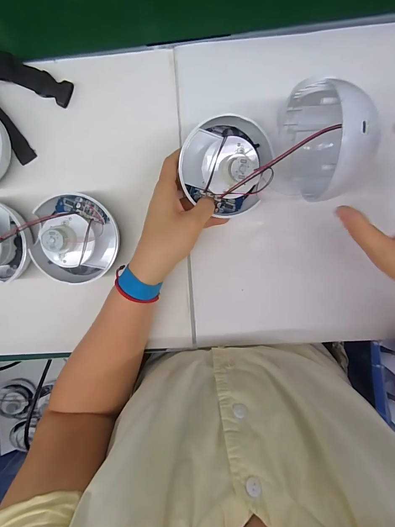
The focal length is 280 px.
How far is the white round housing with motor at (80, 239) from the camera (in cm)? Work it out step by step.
Edges: (74, 193), (74, 284)
Real span ≈ 10.8 cm
Span in pixels = 284 − 193 = 91 px
Depth = focal length × real span / span in pixels = 280 × 10.8 / 91 = 33.2 cm
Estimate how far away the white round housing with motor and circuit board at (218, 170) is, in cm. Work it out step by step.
Edges: (225, 114), (225, 218)
Real span ≈ 11.5 cm
Span in pixels = 218 − 114 = 104 px
Depth = focal length × real span / span in pixels = 280 × 11.5 / 104 = 31.0 cm
